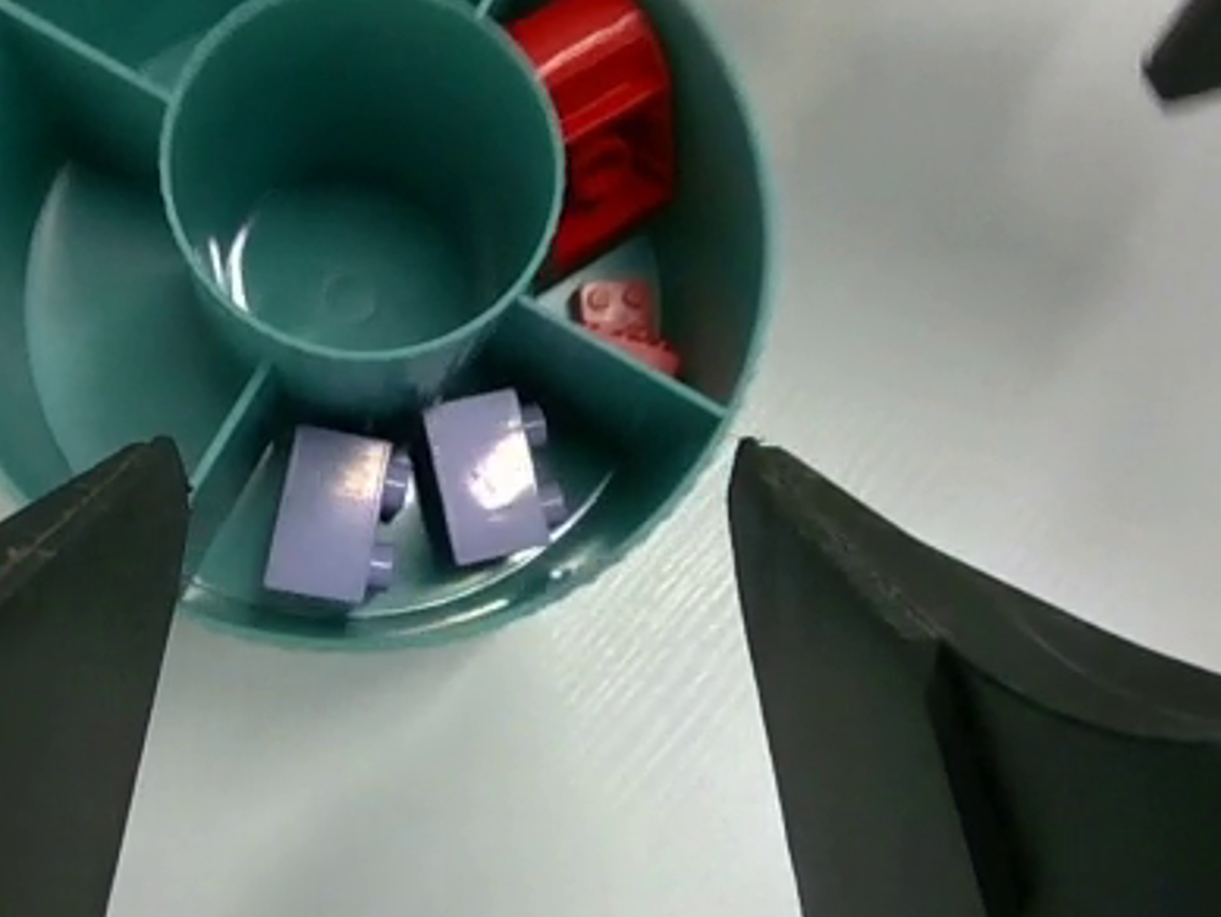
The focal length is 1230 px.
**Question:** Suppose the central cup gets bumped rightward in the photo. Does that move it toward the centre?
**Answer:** yes

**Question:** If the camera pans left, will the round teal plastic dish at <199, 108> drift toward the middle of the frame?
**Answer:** yes

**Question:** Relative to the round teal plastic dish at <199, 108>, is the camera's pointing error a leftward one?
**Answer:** no

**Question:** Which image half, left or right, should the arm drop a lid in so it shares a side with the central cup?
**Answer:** left

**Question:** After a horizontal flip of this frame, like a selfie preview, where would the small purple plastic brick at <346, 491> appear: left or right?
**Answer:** right

